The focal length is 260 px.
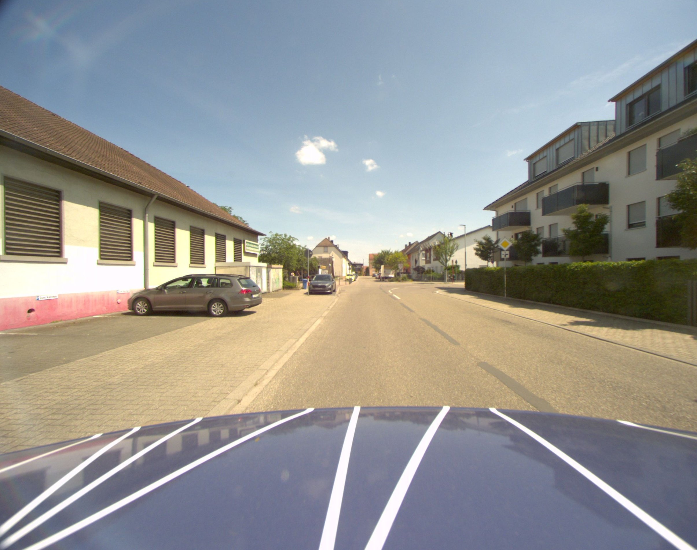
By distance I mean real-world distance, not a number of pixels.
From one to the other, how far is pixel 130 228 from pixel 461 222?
2485 cm

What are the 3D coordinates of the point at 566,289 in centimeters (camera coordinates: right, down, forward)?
(943, 65, 1102)

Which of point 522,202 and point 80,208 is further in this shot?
point 522,202

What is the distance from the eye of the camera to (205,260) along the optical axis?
15.7m

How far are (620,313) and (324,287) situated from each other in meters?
15.0

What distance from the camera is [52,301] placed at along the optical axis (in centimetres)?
807

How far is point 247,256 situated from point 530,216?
22907 millimetres

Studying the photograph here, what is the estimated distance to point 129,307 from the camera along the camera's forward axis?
9.24m

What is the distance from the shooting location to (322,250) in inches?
2885

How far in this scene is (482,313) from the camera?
1018 cm

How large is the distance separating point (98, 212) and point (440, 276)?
38426mm

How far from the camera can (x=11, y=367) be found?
4.82 m

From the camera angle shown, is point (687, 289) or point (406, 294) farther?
point (406, 294)

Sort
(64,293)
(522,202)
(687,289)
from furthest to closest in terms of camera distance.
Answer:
(522,202) → (64,293) → (687,289)

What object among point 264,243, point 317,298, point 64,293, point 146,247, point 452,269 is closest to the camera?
point 64,293

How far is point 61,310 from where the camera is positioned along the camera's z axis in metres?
8.30

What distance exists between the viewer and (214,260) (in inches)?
655

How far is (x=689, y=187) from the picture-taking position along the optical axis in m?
7.27

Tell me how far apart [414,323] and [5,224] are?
11.4 m

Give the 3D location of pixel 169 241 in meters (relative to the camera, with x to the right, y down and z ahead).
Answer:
(-8.50, -1.58, 12.90)

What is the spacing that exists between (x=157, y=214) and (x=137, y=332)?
267 inches

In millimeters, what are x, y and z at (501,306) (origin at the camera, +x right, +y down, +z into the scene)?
(7333, 1503, 12331)

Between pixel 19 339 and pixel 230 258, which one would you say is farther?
pixel 230 258
